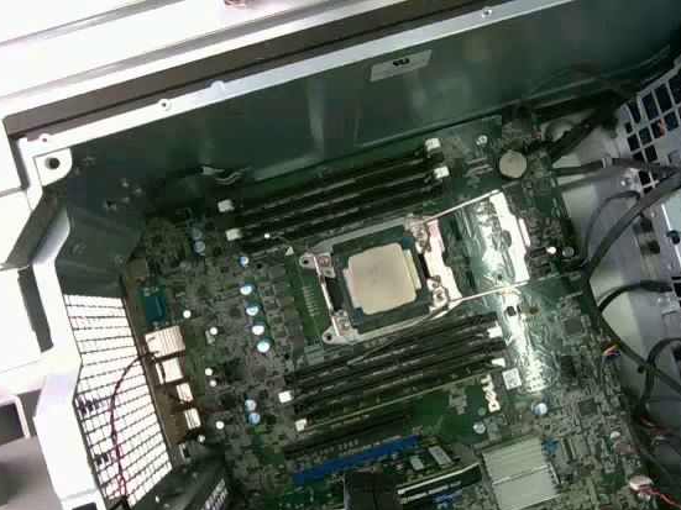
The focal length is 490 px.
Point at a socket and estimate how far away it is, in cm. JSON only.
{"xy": [320, 264], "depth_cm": 35.8}
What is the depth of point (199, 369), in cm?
35.0
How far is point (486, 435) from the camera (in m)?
0.358
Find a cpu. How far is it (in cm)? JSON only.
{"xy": [384, 277], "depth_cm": 35.6}
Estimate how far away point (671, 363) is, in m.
0.364
